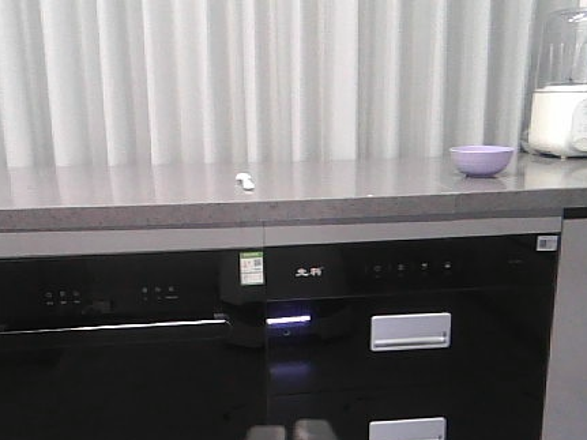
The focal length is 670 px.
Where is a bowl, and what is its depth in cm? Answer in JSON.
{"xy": [473, 160], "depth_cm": 140.9}
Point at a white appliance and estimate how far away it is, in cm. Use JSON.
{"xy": [579, 112], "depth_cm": 166.1}
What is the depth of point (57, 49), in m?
1.72
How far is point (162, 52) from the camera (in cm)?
175.3
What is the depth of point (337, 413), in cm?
139.0
